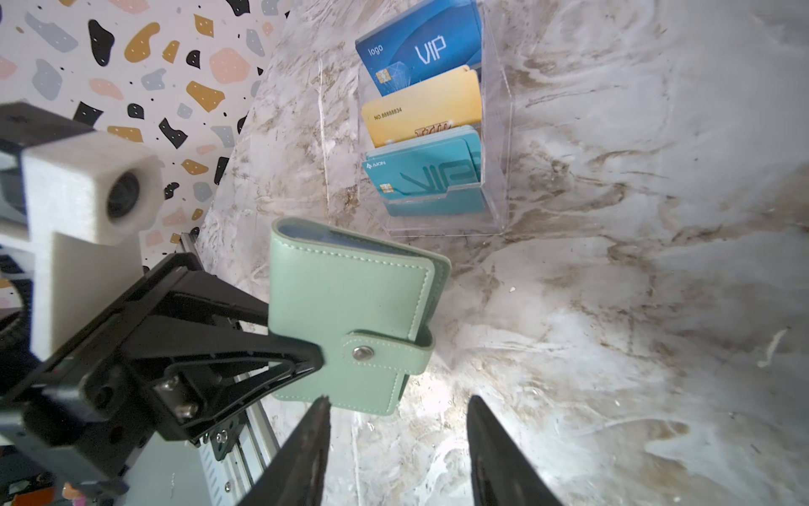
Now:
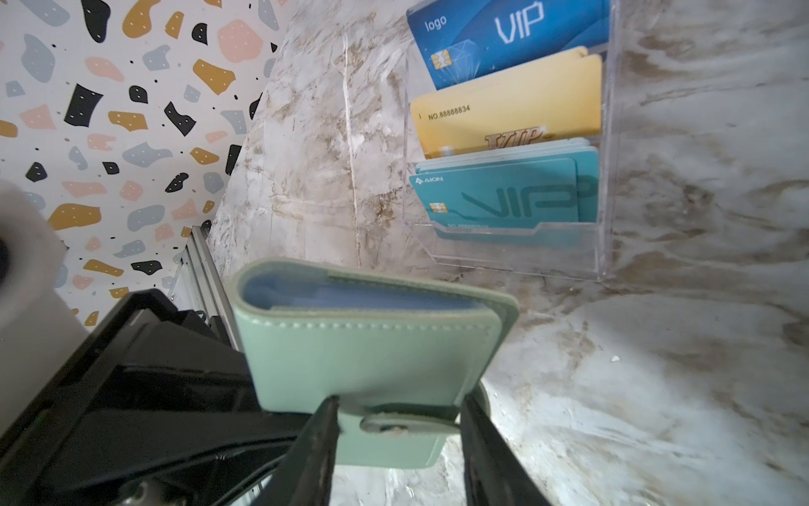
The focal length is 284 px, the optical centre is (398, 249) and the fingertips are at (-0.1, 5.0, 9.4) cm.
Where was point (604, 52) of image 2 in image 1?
[479, 68]
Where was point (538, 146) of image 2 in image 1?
[443, 132]
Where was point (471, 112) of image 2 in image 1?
[402, 112]
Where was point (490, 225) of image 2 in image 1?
[419, 196]
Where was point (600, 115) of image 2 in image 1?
[481, 110]
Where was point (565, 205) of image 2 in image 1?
[468, 175]
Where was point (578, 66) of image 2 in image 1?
[464, 77]
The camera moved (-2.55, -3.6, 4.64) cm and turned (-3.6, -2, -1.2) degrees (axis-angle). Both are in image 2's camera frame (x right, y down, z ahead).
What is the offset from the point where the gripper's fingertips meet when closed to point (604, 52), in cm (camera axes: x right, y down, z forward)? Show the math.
In image 1: (479, 68)
Lens distortion: small
Without the rotation = (479, 68) rotated by (3.6, 2, 1.2) degrees = (498, 42)
Shift in x = 498 - 604 = -106 px
Pixels from centre = 498 - 398 = 100 px
Depth = (focal length × move right - pixels from centre × move ahead) / shift = (284 × (-2.55) - 100 × 4.64) / (-106) = (-724.2 - 464) / (-106) = -1188.2 / (-106) = 11.2 cm
Right of the camera ≈ 8.1 cm
Down from the camera ≈ -7.3 cm
Offset = (right, down, depth) - fingertips = (8.1, -7.3, 11.2) - (-0.1, 5.0, 9.4) = (8.2, -12.3, 1.8) cm
Between the fingers? no
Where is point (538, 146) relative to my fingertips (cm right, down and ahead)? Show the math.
In image 1: (443, 132)
Lens distortion: small
Without the rotation = (443, 132) rotated by (3.6, 2, 1.2) degrees = (457, 111)
Shift in x = 457 - 538 = -81 px
Pixels from centre = 457 - 398 = 59 px
Depth = (focal length × move right - pixels from centre × move ahead) / shift = (284 × (-2.55) - 59 × 4.64) / (-81) = (-724.2 - 273.76) / (-81) = -997.96 / (-81) = 12.3 cm
Right of the camera ≈ 6.1 cm
Down from the camera ≈ -4.2 cm
Offset = (right, down, depth) - fingertips = (6.1, -4.2, 12.3) - (-0.1, 5.0, 9.4) = (6.2, -9.2, 2.9) cm
Between the fingers? no
